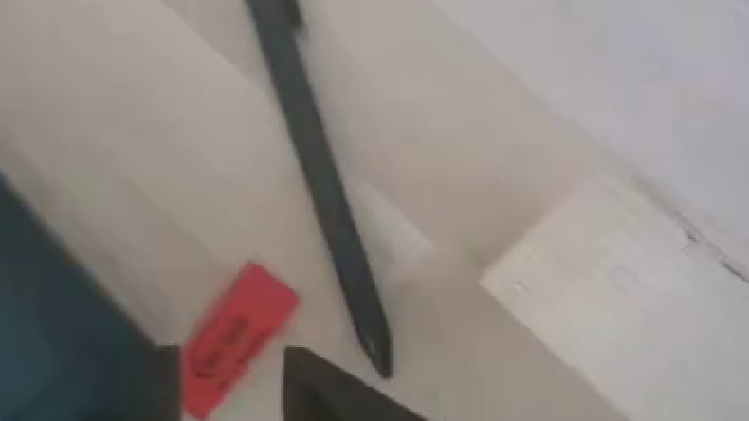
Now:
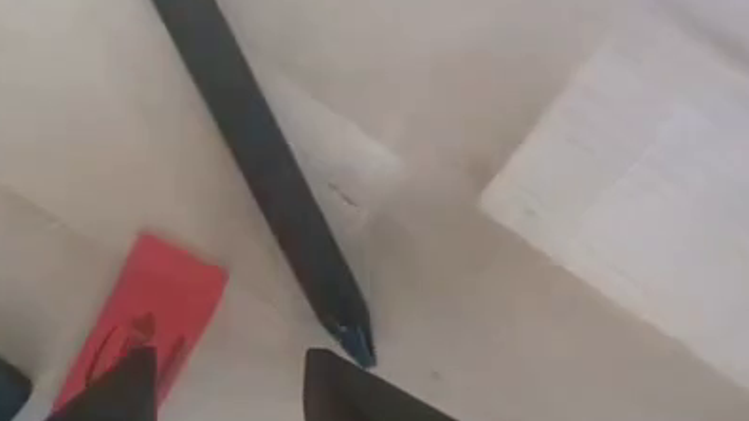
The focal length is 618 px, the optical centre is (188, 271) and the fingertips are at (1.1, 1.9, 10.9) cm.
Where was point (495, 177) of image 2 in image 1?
[491, 265]
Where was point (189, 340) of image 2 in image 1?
[267, 337]
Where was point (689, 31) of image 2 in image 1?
[636, 189]
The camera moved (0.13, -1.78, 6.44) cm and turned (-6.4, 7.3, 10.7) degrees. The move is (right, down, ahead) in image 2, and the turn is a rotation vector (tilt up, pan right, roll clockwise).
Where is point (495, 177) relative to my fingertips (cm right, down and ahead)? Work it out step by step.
In image 1: (491, 265)
Lens distortion: small
Without the rotation = (491, 265) rotated by (6.4, -7.3, -10.7) degrees = (390, 151)
Shift in x = 390 - 495 = -105 px
Pixels from centre = 390 - 188 = 202 px
Depth = (focal length * move right - pixels from centre * move ahead) / shift = (618 * 0.13 - 202 * 6.44) / (-105) = (80.34 - 1300.88) / (-105) = -1220.54 / (-105) = 11.6 cm
Right of the camera = (x - centre x) * depth / focal length = (495 - 188) * 11.6 / 618 = 5.8 cm
Down from the camera = (y - centre y) * depth / focal length = (177 - 271) * 11.6 / 618 = -1.8 cm
From the fingertips = (right, down, depth) - fingertips = (5.8, -1.8, 11.6) - (1.1, 1.9, 10.9) = (4.7, -3.7, 0.7) cm
Would the fingertips close on that exact spot? no
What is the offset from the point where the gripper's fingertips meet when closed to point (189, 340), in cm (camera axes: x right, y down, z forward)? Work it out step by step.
In image 1: (267, 337)
Lens distortion: small
Without the rotation = (267, 337) rotated by (6.4, -7.3, -10.7) degrees = (192, 259)
Shift in y = 259 - 340 = -81 px
Pixels from centre = 259 - 271 = -12 px
Depth = (focal length * move down - pixels from centre * move ahead) / shift = (618 * (-1.78) - (-12) * 6.44) / (-81) = (-1100.04 - (-77.28)) / (-81) = -1022.76 / (-81) = 12.6 cm
Right of the camera = (x - centre x) * depth / focal length = (189 - 188) * 12.6 / 618 = 0.0 cm
Down from the camera = (y - centre y) * depth / focal length = (340 - 271) * 12.6 / 618 = 1.4 cm
From the fingertips = (right, down, depth) - fingertips = (0.0, 1.4, 12.6) - (1.1, 1.9, 10.9) = (-1.1, -0.5, 1.7) cm
Would the fingertips close on that exact spot? no
